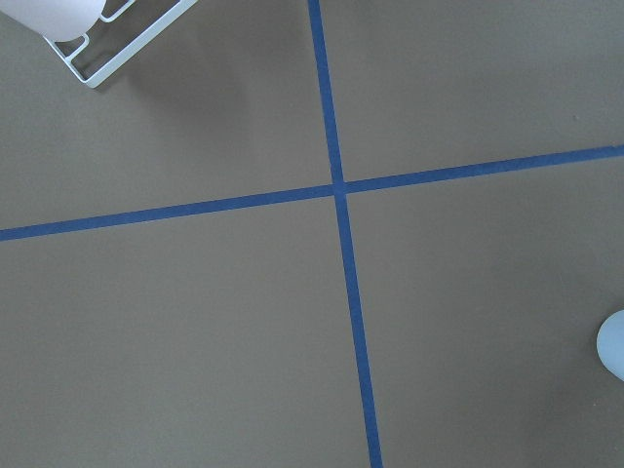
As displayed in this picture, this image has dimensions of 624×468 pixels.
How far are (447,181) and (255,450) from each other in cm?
28.1

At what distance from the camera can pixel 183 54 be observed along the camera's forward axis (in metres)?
0.40

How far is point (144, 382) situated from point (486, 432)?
293 millimetres

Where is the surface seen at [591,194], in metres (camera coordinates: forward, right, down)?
(0.378, 0.233, -0.035)

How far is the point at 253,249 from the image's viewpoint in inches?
15.40

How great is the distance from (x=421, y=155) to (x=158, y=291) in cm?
25.5

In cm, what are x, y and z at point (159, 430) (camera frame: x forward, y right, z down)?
(39.2, -13.2, 16.8)

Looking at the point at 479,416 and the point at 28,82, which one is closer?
the point at 479,416

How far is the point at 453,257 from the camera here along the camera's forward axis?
38.3 centimetres

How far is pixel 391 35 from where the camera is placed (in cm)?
39.0

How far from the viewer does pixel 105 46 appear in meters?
0.40

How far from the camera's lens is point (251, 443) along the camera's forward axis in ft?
1.27

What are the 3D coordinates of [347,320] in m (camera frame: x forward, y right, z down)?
(0.386, 0.030, 0.071)

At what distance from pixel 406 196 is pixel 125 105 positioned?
0.26 metres

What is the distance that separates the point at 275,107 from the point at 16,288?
0.916ft

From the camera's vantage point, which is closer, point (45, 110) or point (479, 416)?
point (479, 416)

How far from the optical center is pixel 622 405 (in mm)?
373

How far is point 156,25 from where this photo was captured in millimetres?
393

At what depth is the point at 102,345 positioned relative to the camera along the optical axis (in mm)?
396

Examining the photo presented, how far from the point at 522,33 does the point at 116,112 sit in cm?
35.7
